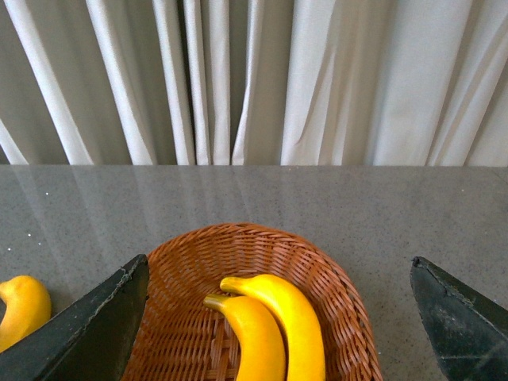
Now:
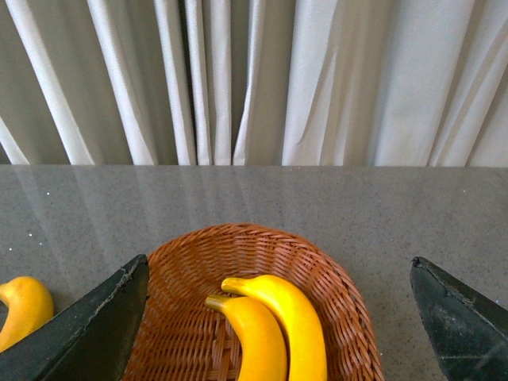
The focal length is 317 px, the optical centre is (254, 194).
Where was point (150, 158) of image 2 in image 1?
[149, 158]
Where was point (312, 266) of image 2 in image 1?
[310, 265]
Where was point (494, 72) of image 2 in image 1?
[493, 71]
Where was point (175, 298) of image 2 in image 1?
[173, 297]
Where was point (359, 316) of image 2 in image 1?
[358, 315]
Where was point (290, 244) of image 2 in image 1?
[289, 243]
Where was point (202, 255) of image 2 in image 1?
[201, 255]
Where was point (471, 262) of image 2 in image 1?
[470, 261]
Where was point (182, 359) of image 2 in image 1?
[180, 358]
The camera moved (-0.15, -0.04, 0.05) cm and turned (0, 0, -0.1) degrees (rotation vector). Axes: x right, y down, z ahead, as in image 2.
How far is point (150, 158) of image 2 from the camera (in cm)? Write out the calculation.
In image 1: (149, 158)
Lens distortion: small
Without the rotation = (149, 158) rotated by (0, 0, 0.1) degrees = (149, 158)
Disparity in x = 149 - 150 = -1 px, too small to triangulate
Estimated depth ≈ 63.7 cm
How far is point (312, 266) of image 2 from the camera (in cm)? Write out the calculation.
In image 1: (310, 265)
Lens distortion: small
Without the rotation = (310, 265) rotated by (0, 0, 0.1) degrees = (310, 265)
Disparity in x = 310 - 312 = -2 px, too small to triangulate
Estimated depth ≈ 34.0 cm
